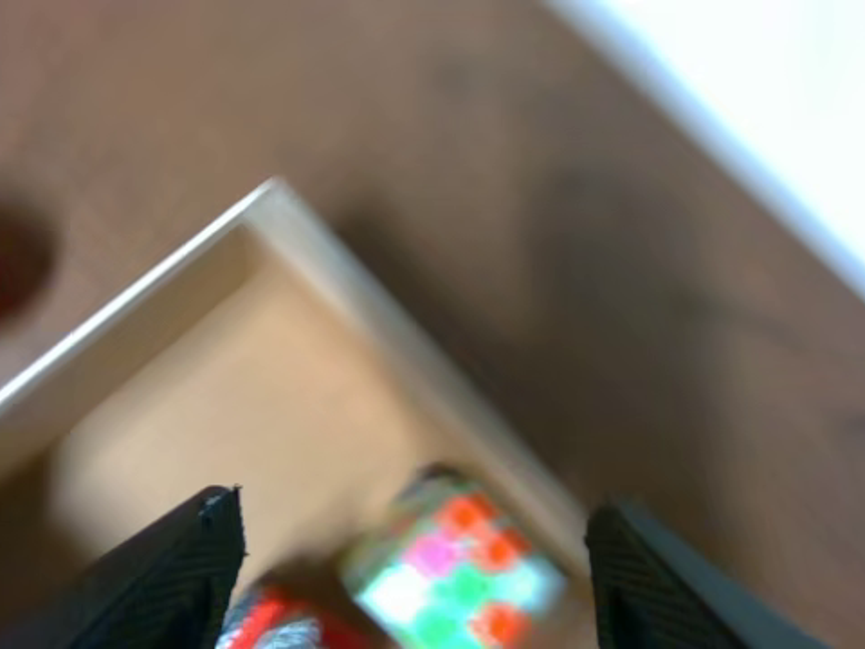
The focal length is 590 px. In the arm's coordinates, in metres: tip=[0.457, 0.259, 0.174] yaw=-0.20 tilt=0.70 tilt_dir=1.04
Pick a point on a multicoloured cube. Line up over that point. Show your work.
Multicoloured cube: pixel (449, 577)
Going straight down, the gripper lands at: (307, 483)
Offset right in the image ≈ 0.048 m
Offset up in the image ≈ -0.032 m
Image right, in the arm's axes = (cos(yaw), sin(yaw)) = (cos(-0.20), sin(-0.20)) = (0.980, -0.199)
Image up, in the arm's axes = (-sin(yaw), cos(yaw)) = (0.199, 0.980)
Move = offset right · image right + offset up · image up = 0.048 · (0.980, -0.199) + (-0.032) · (0.199, 0.980) = (0.041, -0.041) m
Goal = tip + move = (0.457, 0.259) + (0.041, -0.041) = (0.498, 0.218) m
Length of the move = √(0.041² + (-0.041)²) = 0.058 m
Lined up before the move (within 0.02 m)? 0.058 ≥ 0.02, so no
